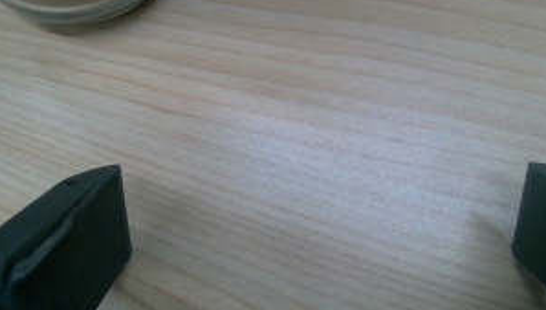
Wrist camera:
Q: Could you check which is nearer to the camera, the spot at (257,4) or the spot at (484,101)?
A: The spot at (484,101)
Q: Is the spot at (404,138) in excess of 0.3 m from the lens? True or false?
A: False
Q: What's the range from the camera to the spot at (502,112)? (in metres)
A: 0.147 m
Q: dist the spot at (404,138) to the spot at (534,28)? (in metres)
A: 0.083 m
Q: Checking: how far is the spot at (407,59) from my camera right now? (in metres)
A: 0.157 m
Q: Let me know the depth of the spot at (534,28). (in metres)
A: 0.165 m
